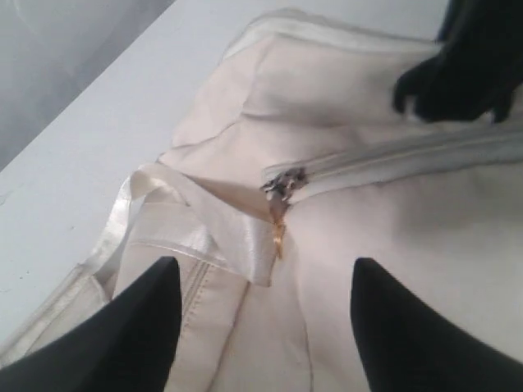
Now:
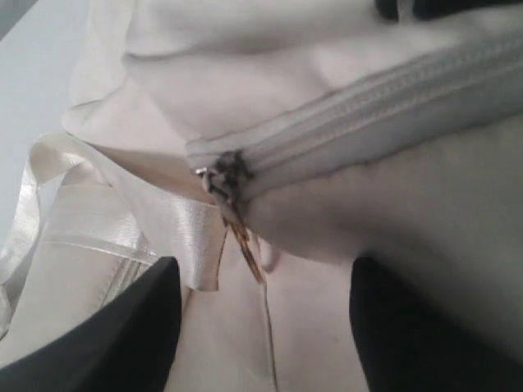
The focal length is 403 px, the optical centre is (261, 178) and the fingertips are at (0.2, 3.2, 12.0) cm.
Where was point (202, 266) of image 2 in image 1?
[260, 266]
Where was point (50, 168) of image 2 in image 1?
[140, 188]
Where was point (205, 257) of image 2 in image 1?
[263, 260]
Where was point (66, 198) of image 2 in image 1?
[150, 212]
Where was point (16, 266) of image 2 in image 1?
[104, 261]
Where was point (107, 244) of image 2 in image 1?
[184, 248]
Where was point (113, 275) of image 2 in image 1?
[189, 272]
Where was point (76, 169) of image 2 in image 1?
[157, 191]
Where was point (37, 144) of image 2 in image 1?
[137, 171]
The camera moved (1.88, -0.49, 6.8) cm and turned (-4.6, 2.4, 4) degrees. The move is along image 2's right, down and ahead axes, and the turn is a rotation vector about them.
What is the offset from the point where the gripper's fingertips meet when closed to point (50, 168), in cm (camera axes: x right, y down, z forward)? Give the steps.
Match in image 1: (140, 188)
Lens distortion: small
Corrected for the turn = (140, 188) rotated by (4.6, -2.4, -4) degrees = (121, 165)
Parallax in x = 121 - 50 = 71 px
Pixels from centre = 121 - 261 = -140 px
Depth = (focal length × move right - pixels from centre × move ahead) / parallax = (403 × 1.88 - (-140) × 6.8) / 71 = (757.64 - (-952)) / 71 = 1709.64 / 71 = 24.1 cm
Right of the camera = (x - centre x) × depth / focal length = (50 - 261) × 24.1 / 403 = -12.6 cm
Down from the camera = (y - centre y) × depth / focal length = (168 - 178) × 24.1 / 403 = -0.6 cm
Offset = (right, down, depth) - fingertips = (-12.6, -0.6, 24.1) - (0.2, 3.2, 12.0) = (-12.8, -3.8, 12.1) cm
Between the fingers? no
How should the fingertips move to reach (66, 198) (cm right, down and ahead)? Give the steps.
Match in image 1: (150, 212)
Lens distortion: small
Corrected for the turn = (150, 212) rotated by (4.6, -2.4, -4) degrees = (134, 188)
Parallax in x = 134 - 66 = 68 px
Pixels from centre = 134 - 261 = -127 px
Depth = (focal length × move right - pixels from centre × move ahead) / parallax = (403 × 1.88 - (-127) × 6.8) / 68 = (757.64 - (-863.6)) / 68 = 1621.24 / 68 = 23.8 cm
Right of the camera = (x - centre x) × depth / focal length = (66 - 261) × 23.8 / 403 = -11.5 cm
Down from the camera = (y - centre y) × depth / focal length = (198 - 178) × 23.8 / 403 = 1.2 cm
Offset = (right, down, depth) - fingertips = (-11.5, 1.2, 23.8) - (0.2, 3.2, 12.0) = (-11.7, -2.0, 11.8) cm
Between the fingers? no
